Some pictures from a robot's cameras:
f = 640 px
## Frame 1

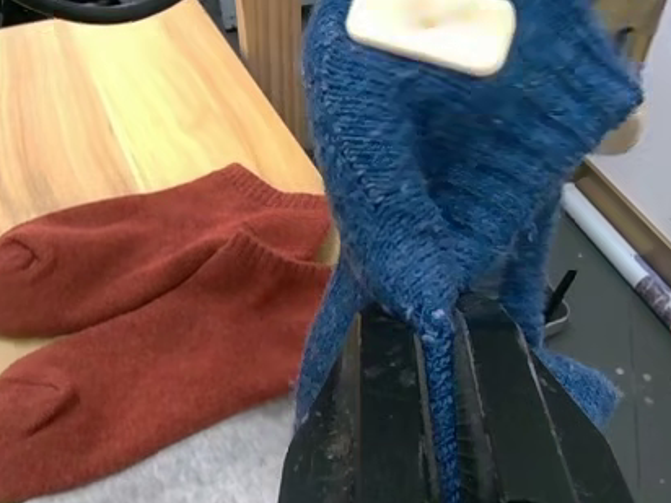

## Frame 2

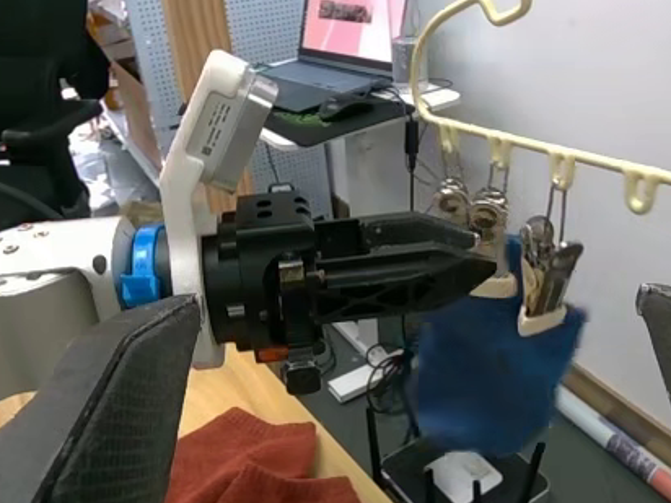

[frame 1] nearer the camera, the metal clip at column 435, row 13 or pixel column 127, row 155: the metal clip at column 435, row 13
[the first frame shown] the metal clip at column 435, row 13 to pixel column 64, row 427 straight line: 239 mm
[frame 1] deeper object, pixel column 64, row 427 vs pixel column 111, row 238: pixel column 111, row 238
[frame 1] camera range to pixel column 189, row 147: 418 mm
